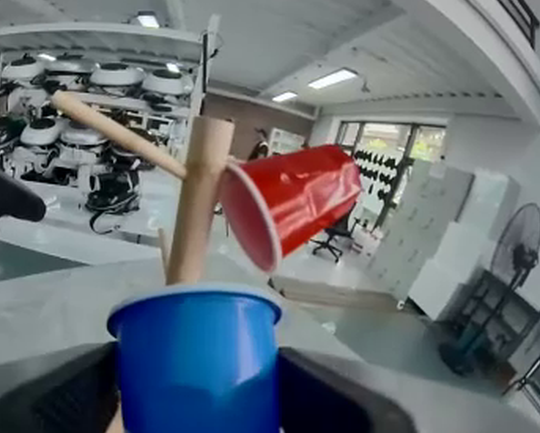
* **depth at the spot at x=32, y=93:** 88 centimetres
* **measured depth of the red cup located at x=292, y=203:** 12 centimetres
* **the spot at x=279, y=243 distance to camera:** 12 centimetres
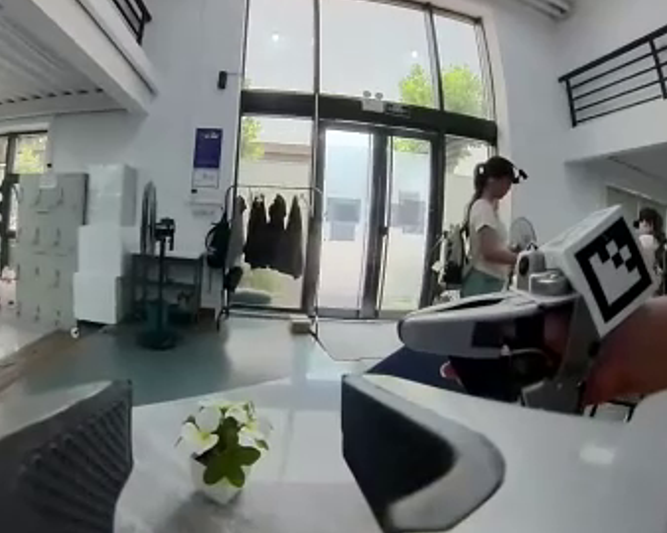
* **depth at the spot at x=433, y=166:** 392 centimetres
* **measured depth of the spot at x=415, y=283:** 409 centimetres
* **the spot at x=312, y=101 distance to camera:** 335 centimetres
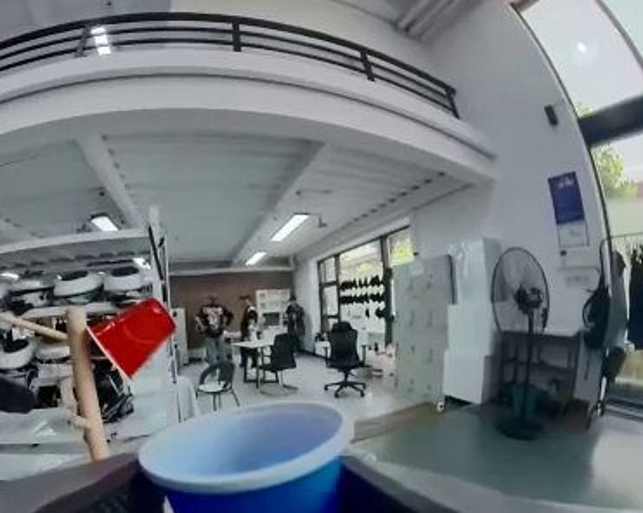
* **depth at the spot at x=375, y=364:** 430 centimetres
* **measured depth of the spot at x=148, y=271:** 143 centimetres
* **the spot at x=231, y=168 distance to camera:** 281 centimetres
